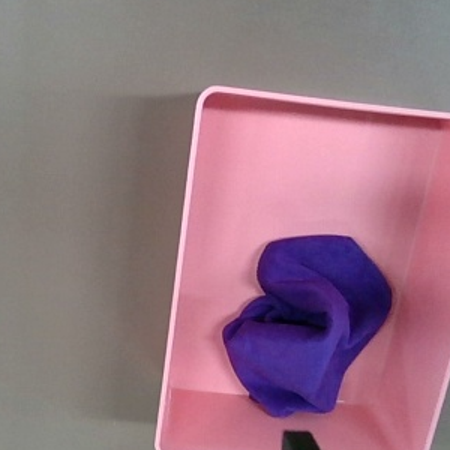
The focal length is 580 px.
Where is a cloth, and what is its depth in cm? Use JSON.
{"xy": [308, 318], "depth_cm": 54.6}
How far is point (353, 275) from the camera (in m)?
0.562
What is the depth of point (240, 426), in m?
0.558
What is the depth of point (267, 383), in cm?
56.9
